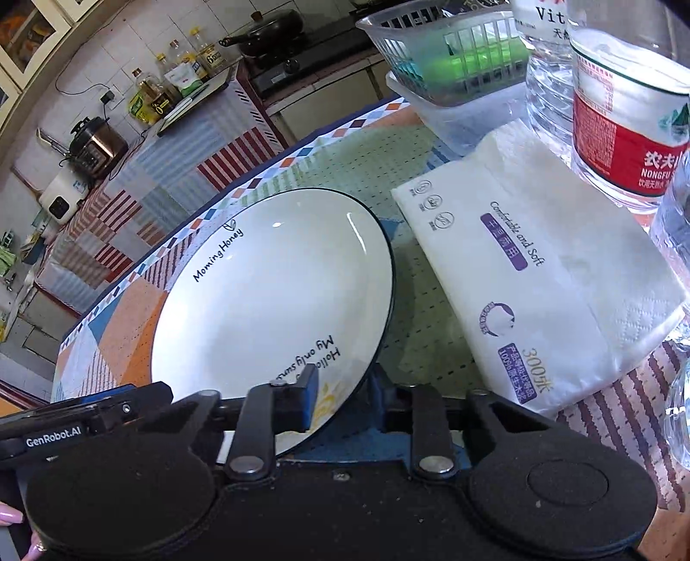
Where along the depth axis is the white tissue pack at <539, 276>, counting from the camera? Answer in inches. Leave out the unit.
4.1
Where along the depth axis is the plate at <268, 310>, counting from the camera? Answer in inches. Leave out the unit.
8.9
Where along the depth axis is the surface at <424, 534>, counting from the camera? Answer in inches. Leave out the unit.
1.6
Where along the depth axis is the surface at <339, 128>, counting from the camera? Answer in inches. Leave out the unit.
12.7
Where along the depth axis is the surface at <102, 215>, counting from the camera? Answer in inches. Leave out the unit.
37.7
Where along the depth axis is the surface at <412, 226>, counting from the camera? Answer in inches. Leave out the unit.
6.0
